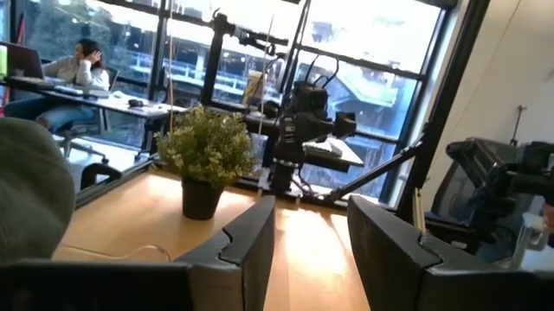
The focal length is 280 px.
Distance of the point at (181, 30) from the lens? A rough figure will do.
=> 330 cm
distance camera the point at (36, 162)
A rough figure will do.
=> 23 cm
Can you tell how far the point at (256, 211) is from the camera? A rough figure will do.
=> 9 cm
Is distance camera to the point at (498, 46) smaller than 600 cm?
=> yep
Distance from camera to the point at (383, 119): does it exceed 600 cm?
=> nope
